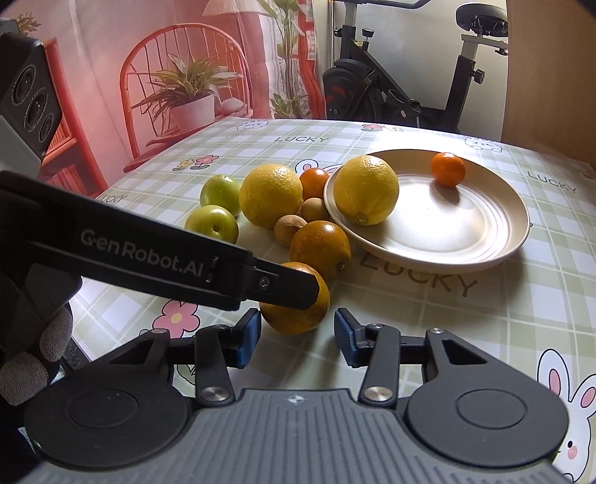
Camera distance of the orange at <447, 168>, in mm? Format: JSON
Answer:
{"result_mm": 243}
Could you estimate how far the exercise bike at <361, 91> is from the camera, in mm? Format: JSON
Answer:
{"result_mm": 1044}
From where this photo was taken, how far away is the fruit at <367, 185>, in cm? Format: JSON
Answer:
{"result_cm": 20.0}
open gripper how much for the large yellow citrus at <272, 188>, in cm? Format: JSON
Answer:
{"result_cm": 5.7}
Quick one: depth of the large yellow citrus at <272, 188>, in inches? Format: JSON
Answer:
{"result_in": 8.8}
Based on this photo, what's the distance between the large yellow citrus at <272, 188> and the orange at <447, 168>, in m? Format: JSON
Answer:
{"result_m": 0.176}
